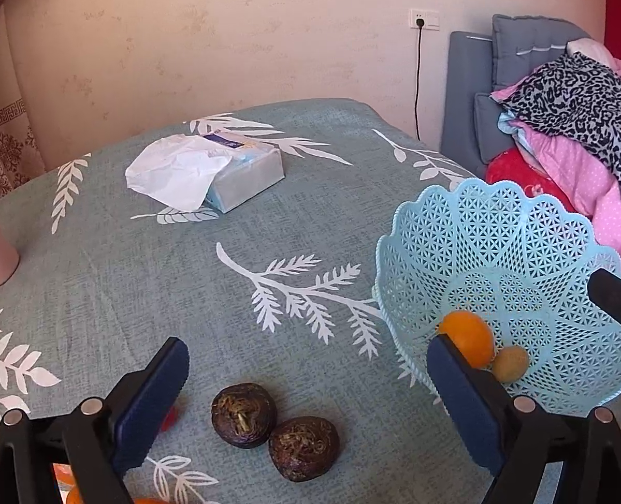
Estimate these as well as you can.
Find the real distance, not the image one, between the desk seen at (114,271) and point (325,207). 222 millimeters
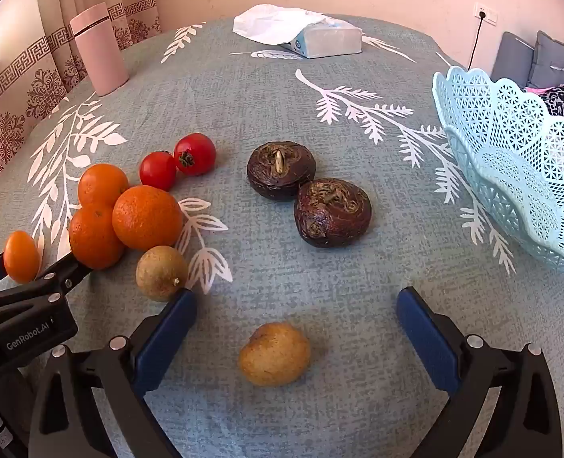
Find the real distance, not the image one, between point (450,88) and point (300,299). 190 millimeters
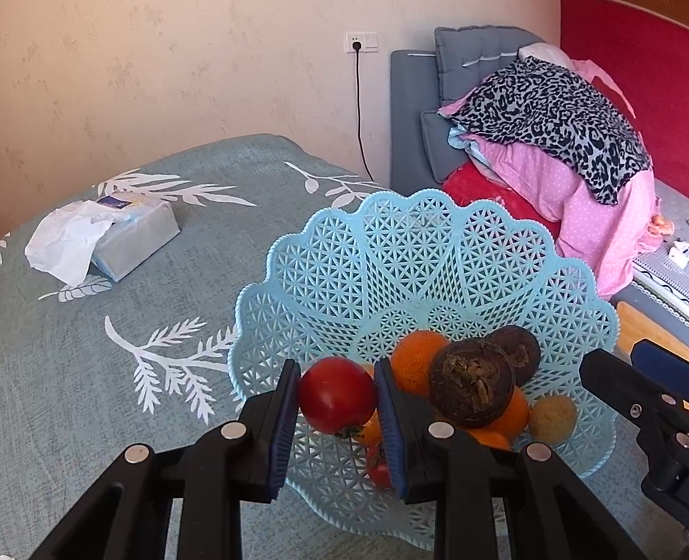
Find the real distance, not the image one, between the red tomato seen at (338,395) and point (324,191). 295 millimeters
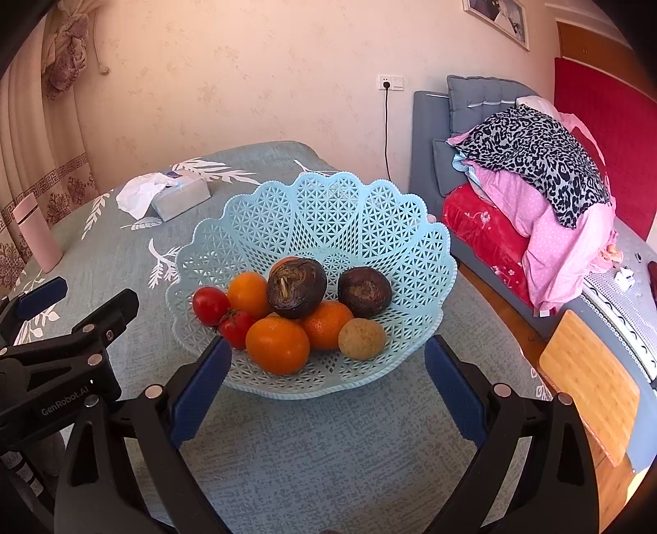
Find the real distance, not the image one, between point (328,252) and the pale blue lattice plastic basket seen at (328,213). 42 millimeters
